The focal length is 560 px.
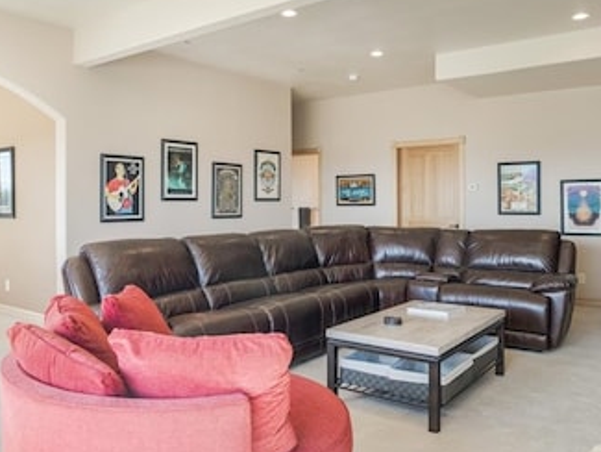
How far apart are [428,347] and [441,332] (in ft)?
1.21

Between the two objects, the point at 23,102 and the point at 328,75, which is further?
the point at 328,75

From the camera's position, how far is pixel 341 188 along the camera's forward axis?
862cm

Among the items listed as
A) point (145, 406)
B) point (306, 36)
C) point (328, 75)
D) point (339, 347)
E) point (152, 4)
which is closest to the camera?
point (145, 406)

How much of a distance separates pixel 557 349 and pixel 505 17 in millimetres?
2840

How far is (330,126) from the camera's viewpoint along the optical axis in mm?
8711

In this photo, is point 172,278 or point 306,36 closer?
point 172,278

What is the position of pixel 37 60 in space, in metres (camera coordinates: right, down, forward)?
(-2.30, -1.45, 4.71)

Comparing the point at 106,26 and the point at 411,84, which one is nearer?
the point at 106,26

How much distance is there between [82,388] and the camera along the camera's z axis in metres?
1.59

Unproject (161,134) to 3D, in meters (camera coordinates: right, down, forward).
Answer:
(-1.49, -0.99, 5.87)

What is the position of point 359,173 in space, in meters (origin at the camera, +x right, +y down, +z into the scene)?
(0.87, -0.81, 8.43)

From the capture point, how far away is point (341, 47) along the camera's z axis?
19.0 ft

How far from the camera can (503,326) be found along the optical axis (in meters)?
4.36

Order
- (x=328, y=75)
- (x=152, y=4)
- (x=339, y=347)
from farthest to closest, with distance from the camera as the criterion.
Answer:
(x=328, y=75) > (x=152, y=4) > (x=339, y=347)

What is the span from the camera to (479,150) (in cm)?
737

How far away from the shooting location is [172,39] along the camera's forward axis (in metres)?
4.32

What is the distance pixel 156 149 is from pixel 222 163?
103cm

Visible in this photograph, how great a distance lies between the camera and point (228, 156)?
266 inches

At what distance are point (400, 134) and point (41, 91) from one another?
4.91m

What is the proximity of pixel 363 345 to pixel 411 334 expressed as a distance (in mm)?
294

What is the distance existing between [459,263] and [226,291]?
2597 millimetres

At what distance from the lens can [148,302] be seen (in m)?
2.66
